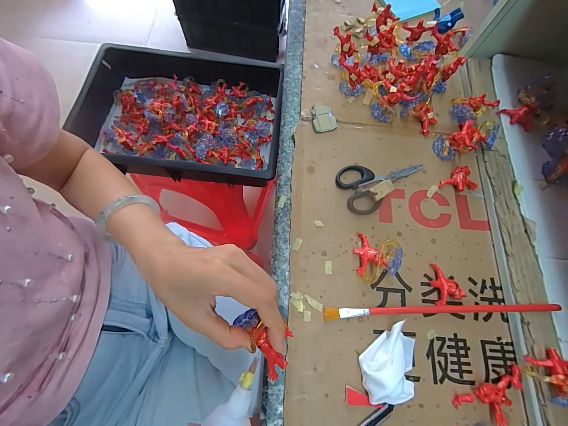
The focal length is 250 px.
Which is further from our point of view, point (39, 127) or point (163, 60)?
point (163, 60)

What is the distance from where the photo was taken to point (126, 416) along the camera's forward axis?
1.083ft

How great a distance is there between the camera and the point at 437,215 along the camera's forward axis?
0.337 m

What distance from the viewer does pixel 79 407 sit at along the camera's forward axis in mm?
296

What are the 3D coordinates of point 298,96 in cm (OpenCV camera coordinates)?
(2.3, -18.2, 39.4)

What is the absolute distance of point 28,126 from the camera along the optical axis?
224 millimetres

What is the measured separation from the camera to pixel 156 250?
0.237m

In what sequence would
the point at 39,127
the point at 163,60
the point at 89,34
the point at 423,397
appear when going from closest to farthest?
the point at 39,127
the point at 423,397
the point at 163,60
the point at 89,34

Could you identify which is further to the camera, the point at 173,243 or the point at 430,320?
the point at 430,320

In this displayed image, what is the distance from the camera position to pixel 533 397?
0.861 feet

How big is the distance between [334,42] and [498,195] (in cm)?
35.2

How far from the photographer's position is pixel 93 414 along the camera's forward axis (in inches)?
12.32

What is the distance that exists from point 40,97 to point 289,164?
10.57 inches

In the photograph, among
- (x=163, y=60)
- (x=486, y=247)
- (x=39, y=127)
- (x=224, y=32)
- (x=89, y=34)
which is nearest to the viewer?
(x=39, y=127)

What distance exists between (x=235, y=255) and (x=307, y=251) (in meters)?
0.125

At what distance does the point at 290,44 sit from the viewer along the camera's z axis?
440 millimetres

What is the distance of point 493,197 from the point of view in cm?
33.5

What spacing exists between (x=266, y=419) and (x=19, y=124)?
14.02 inches

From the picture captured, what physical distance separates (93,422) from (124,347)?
95 millimetres

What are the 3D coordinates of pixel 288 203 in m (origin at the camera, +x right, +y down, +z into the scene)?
(0.006, -0.012, 0.337)

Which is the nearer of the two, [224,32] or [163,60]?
[163,60]

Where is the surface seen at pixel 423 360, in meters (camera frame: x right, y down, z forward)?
(0.154, 0.162, 0.278)

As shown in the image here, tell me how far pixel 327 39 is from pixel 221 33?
125.6 cm
